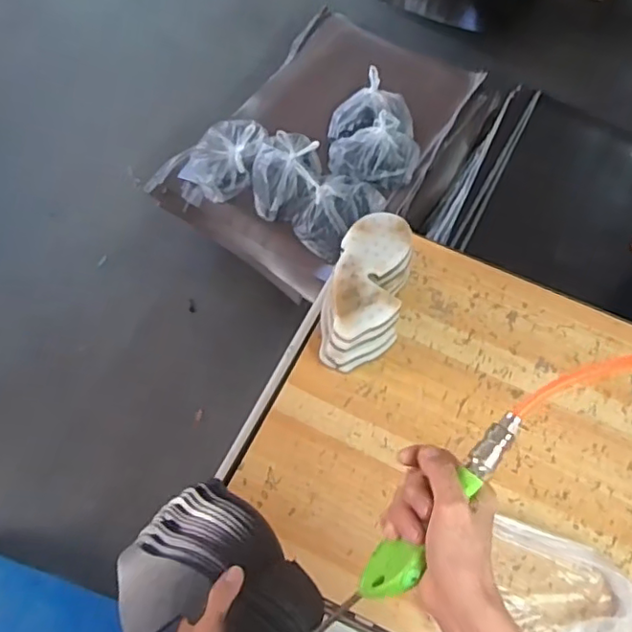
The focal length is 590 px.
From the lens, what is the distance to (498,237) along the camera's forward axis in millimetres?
1631

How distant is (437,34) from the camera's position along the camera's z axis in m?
2.362

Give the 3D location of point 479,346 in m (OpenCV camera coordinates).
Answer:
(0.269, 0.050, 0.972)

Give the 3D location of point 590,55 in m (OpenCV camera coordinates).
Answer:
(1.071, -1.017, 2.303)

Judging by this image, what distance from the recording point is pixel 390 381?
93.1 centimetres

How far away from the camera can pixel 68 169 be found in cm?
198.3

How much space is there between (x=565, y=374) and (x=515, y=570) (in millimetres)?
318

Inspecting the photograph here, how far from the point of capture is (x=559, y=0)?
7.940ft

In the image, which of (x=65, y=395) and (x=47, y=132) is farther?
(x=47, y=132)

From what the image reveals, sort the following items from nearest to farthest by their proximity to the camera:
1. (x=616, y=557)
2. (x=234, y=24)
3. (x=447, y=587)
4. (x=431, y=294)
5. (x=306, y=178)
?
(x=447, y=587) < (x=616, y=557) < (x=431, y=294) < (x=306, y=178) < (x=234, y=24)

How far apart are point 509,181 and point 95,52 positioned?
1.573 meters

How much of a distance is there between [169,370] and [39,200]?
716mm

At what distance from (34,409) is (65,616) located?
0.596 metres

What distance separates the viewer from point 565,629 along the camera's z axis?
0.762 metres

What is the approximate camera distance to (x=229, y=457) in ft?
2.856

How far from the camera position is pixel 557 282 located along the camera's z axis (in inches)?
62.01

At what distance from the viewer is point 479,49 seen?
91.02 inches

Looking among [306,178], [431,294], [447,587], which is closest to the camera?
[447,587]

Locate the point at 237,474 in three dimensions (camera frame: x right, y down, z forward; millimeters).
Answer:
(-113, 227, 851)

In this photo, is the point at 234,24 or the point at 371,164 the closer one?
the point at 371,164

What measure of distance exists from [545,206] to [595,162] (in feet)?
0.776

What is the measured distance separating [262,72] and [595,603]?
2.067 meters
